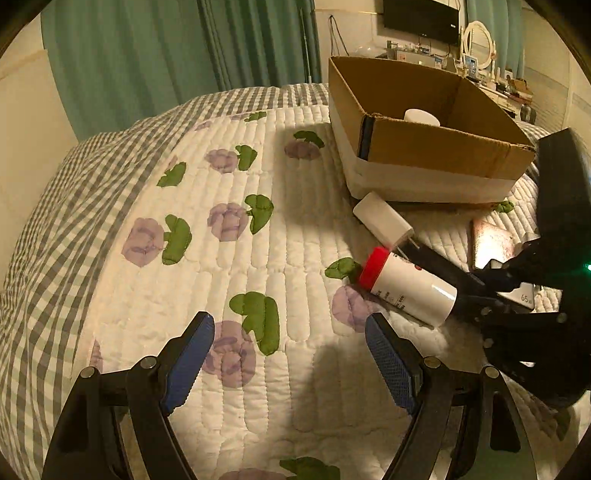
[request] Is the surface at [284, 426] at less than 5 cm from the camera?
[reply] No.
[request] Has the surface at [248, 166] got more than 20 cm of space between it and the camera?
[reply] Yes.
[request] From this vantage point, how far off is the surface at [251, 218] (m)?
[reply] ~0.214 m.
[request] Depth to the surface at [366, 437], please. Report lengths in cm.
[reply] ~10.0 cm.
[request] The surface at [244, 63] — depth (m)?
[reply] ~1.609 m.
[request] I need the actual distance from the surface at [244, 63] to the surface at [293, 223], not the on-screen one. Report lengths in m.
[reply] ~2.147 m.
